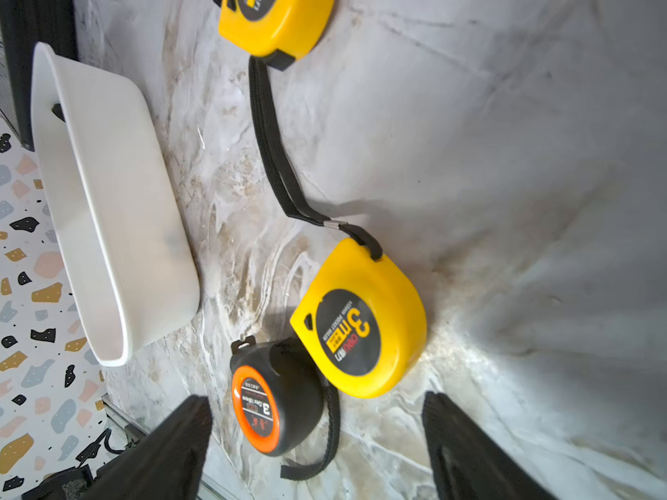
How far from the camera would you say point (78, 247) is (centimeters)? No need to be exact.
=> 29 centimeters
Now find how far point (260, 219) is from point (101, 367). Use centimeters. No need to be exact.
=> 75 centimeters
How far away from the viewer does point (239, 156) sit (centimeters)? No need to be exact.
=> 18 centimeters
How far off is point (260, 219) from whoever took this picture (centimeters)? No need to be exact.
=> 18 centimeters
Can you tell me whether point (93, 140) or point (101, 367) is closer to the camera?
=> point (93, 140)
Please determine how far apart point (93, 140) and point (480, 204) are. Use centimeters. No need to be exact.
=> 25 centimeters
